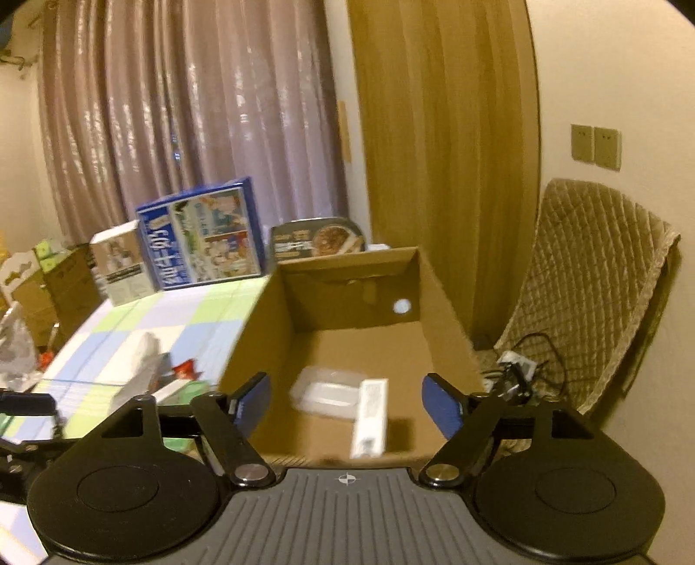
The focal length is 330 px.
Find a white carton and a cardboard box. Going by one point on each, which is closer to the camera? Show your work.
White carton: pixel (370, 417), depth ≈ 27.9 cm
Cardboard box: pixel (256, 348), depth ≈ 35.7 cm
Depths: 27.9 < 35.7
Closer to the camera: white carton
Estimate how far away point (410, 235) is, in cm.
83.1
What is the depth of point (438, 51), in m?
0.592
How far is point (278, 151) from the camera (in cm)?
143.9
